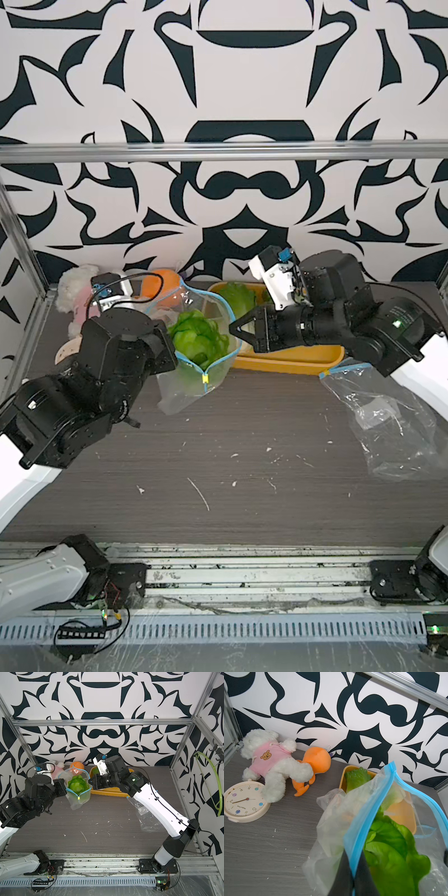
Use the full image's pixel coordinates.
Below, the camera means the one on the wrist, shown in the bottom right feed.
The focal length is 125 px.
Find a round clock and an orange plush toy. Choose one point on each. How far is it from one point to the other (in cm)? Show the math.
Round clock: pixel (245, 801), depth ≈ 39.0 cm
Orange plush toy: pixel (317, 761), depth ≈ 49.9 cm
Offset across the image ≈ 23.9 cm
Depth offset = 49.9 - 39.0 = 10.9 cm
Distance = √(offset across the image² + depth offset²) = √(23.9² + 10.9²) = 26.3 cm
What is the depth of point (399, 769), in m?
0.75
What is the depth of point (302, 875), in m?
0.37
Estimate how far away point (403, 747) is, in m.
0.64
